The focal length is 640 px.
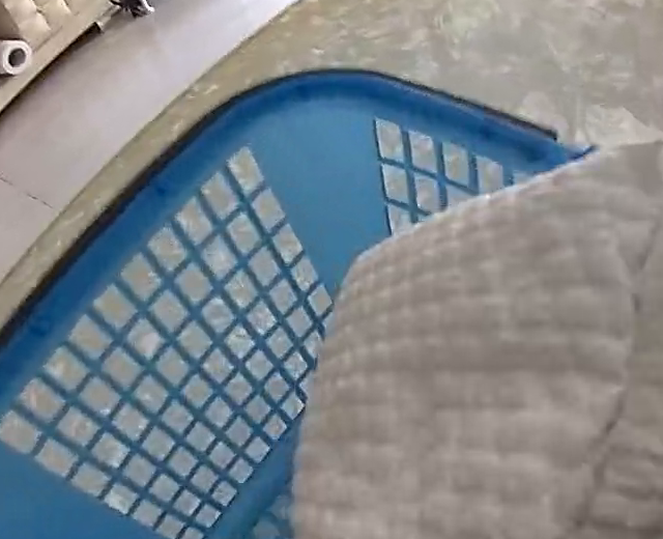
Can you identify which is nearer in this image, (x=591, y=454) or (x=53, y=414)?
(x=591, y=454)

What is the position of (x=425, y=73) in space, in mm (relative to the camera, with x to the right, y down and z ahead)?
(55, -125, 384)

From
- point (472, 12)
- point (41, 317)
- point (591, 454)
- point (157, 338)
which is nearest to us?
point (591, 454)

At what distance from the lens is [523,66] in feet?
1.219

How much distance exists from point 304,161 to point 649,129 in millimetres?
228

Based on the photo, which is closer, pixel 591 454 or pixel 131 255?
pixel 591 454

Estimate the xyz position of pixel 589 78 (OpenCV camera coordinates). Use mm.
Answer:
(152, -123, 355)

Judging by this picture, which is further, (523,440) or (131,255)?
(131,255)

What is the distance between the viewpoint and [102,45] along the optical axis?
1.422m

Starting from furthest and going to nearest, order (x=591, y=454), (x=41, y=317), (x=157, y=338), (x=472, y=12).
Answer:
1. (x=472, y=12)
2. (x=157, y=338)
3. (x=41, y=317)
4. (x=591, y=454)

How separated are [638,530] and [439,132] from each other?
12.3 centimetres

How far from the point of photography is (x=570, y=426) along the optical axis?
6.6 cm

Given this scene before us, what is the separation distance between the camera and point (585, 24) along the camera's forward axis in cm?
39.2

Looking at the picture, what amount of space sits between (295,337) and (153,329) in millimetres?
61

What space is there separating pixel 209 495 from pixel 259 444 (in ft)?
0.090

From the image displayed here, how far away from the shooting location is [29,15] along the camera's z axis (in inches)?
50.55

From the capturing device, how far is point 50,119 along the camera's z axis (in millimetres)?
1280

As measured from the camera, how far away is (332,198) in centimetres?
20.5

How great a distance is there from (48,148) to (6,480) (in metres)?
1.224

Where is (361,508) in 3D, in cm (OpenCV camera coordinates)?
(0.3, 2.9, 7.4)

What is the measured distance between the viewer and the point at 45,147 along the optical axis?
3.992 ft

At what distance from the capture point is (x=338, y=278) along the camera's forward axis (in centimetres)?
22.8

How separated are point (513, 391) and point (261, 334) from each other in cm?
15.0
